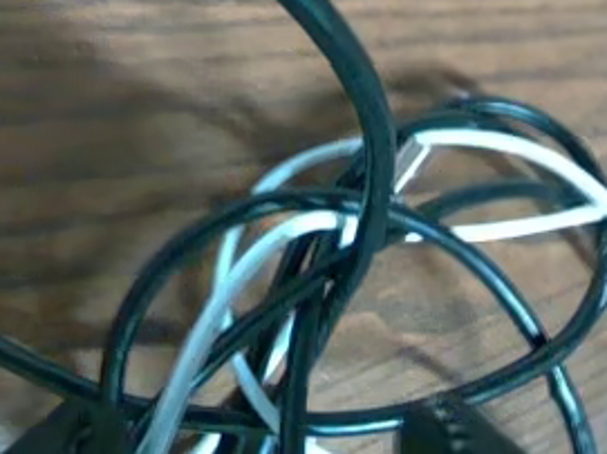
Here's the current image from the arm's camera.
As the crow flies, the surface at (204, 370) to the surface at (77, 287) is 3.3 cm.
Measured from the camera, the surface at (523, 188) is 20.3 cm away.
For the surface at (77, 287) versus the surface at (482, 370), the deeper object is the surface at (482, 370).
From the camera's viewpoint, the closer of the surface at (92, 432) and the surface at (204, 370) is the surface at (92, 432).
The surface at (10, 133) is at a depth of 14.2 cm.
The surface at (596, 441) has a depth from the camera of 20.7 cm.
